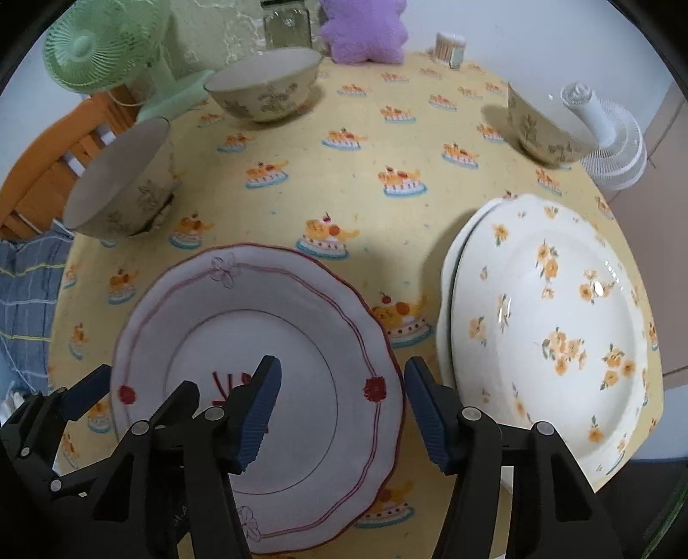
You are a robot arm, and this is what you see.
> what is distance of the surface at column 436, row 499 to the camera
Approximately 4.6 in.
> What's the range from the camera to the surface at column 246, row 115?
It's about 7.8 in away.
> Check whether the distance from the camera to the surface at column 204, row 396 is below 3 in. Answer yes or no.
no
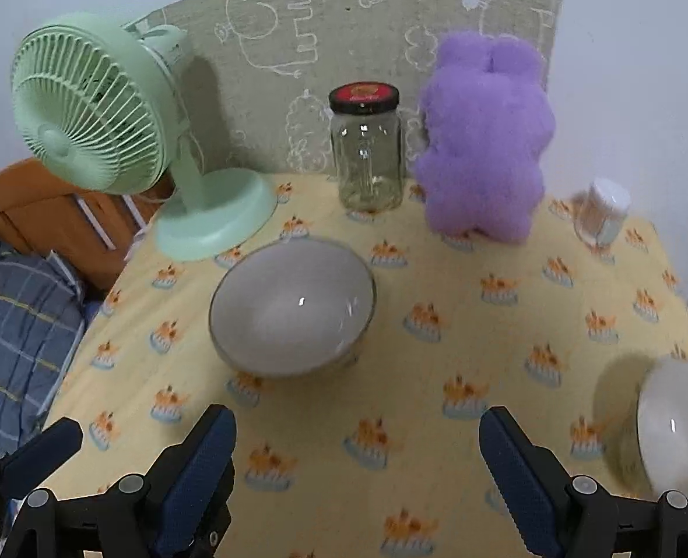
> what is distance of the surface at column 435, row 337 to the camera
Approximately 11.7 in.
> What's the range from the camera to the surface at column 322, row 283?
It's about 11.6 in away.
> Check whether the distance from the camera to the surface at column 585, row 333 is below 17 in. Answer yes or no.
yes
